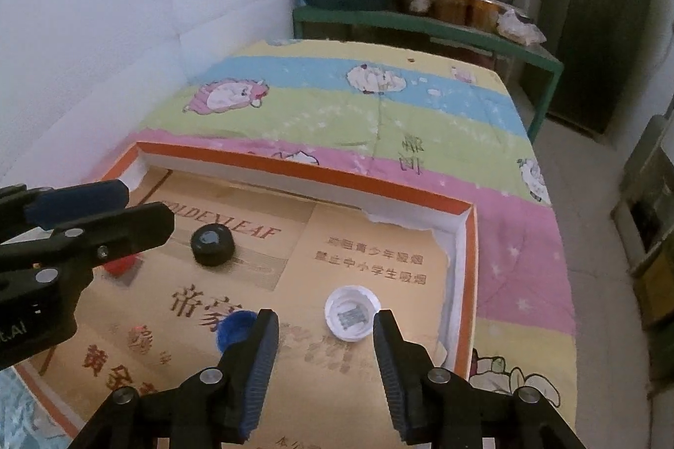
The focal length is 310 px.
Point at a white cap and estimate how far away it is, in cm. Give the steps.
Pixel: (351, 307)
Opposite edges: (341, 339), (359, 285)
Span in the image = √((359 − 341)² + (339 − 285)²) = 57 px
Real span ≈ 3.1 cm
Depth = focal length × real span / span in the image = 310 × 3.1 / 57 = 16.9 cm
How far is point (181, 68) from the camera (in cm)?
39.1
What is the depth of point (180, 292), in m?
0.177
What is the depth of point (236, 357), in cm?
8.7
